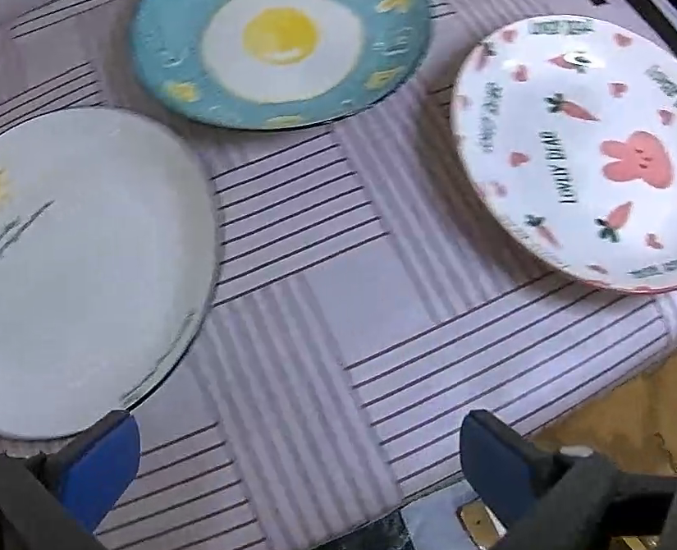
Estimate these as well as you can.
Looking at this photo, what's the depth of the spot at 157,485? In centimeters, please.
Maybe 30.0 cm.
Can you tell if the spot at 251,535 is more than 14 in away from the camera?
No
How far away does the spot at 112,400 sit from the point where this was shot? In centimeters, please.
About 29.8 cm.
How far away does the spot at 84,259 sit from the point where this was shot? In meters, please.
Depth: 0.328 m.
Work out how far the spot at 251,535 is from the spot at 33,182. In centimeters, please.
Roughly 24.2 cm.
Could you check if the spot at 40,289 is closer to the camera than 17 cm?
No
